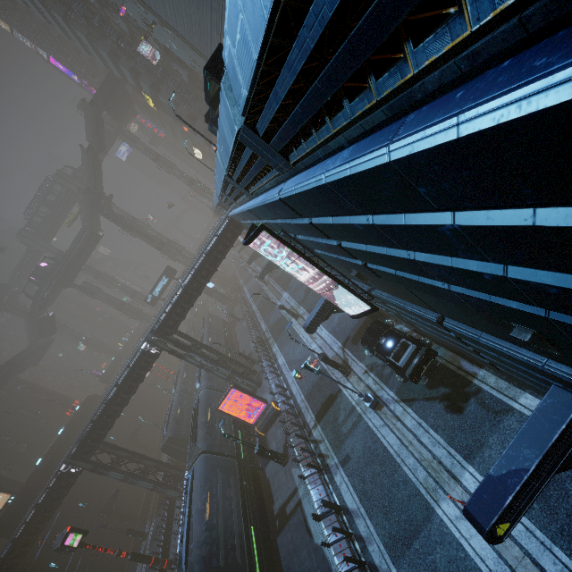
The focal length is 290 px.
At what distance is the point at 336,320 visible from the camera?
2442 centimetres

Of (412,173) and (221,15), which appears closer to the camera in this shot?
(412,173)

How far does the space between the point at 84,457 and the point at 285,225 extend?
2993 centimetres

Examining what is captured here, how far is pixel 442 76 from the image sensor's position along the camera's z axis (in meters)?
2.00

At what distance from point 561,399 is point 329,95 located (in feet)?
25.1

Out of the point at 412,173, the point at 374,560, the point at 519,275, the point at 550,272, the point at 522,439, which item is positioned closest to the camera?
the point at 412,173

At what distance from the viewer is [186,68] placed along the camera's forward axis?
36.8 metres

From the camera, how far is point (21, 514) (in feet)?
104

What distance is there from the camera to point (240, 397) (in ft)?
99.1

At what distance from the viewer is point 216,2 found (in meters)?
19.3

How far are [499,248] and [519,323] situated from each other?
2.29 metres

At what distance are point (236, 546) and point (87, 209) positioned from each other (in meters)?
56.2

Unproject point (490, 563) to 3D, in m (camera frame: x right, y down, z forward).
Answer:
(6.57, 8.92, 9.20)

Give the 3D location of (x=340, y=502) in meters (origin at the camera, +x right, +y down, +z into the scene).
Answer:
(2.79, 11.18, 14.76)

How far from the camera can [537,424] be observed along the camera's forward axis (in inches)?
243

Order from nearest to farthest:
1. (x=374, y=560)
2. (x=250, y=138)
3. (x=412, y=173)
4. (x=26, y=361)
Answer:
1. (x=412, y=173)
2. (x=250, y=138)
3. (x=374, y=560)
4. (x=26, y=361)

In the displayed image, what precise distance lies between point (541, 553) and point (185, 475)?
3167 centimetres

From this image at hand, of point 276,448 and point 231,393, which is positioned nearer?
point 276,448

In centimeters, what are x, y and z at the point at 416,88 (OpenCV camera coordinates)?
(101, -153, 222)

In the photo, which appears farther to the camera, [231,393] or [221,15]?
[231,393]

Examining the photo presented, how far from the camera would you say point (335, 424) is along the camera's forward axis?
58.9 feet

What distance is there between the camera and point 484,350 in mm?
7984

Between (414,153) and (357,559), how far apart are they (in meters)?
16.1
